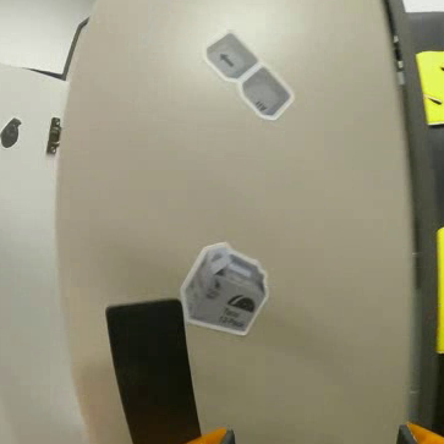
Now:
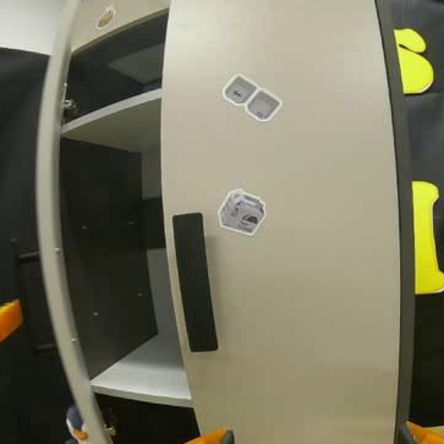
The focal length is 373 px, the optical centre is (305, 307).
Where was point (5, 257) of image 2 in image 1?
hidden
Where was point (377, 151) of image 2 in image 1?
[392, 189]
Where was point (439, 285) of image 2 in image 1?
out of view
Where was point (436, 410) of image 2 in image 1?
out of view
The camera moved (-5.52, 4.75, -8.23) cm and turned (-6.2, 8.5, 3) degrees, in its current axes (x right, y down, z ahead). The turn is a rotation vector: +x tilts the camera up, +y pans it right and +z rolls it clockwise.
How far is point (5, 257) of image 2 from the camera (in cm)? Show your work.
Same point in image 1: hidden, so can't triangulate
Depth by eye: about 62.5 cm
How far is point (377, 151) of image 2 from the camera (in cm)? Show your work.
Same point in image 1: (392, 189)
Lens distortion: too large to triangulate
Depth by eye: about 36.5 cm
